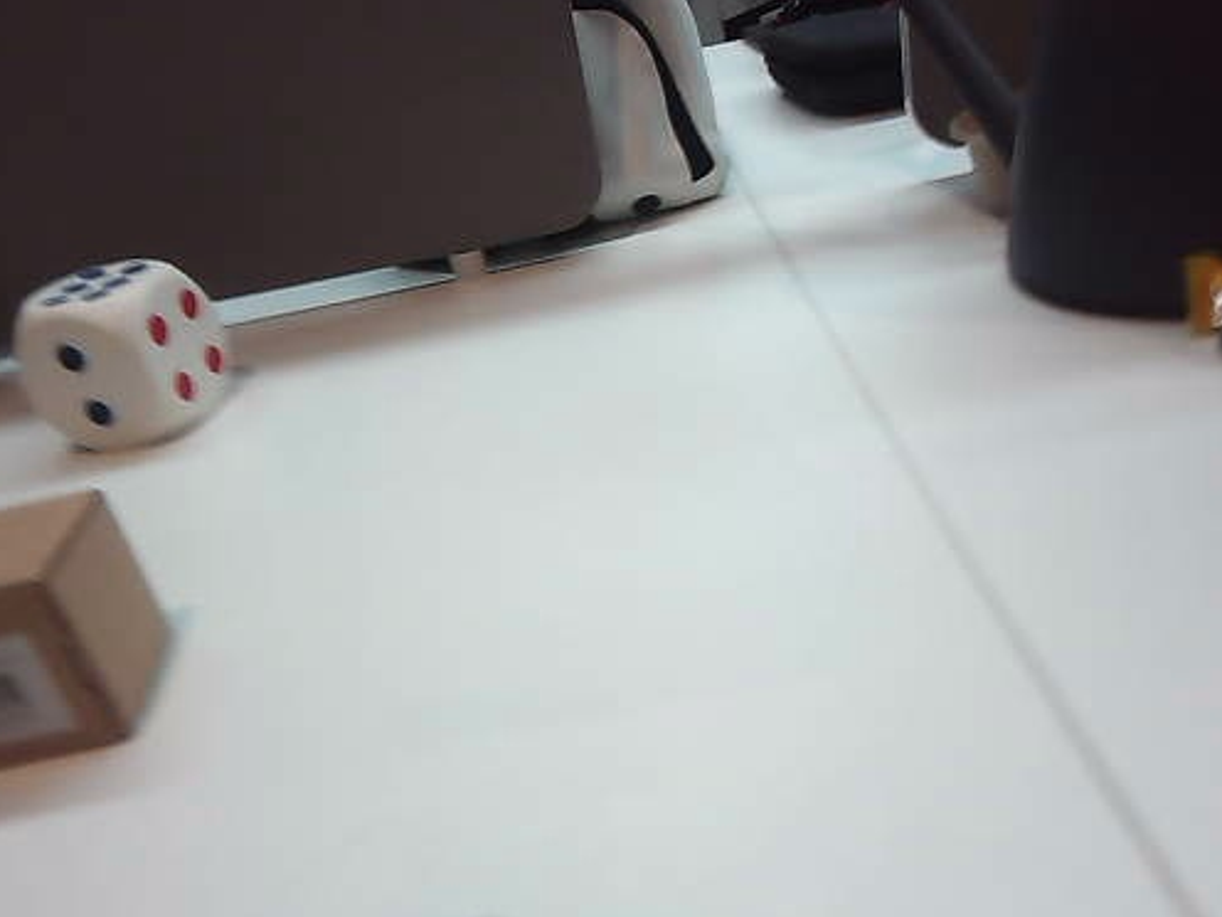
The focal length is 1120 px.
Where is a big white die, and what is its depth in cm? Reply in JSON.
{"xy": [121, 351], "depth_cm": 58.0}
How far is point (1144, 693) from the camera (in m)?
0.306
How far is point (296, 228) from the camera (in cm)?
72.9
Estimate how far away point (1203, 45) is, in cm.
44.7
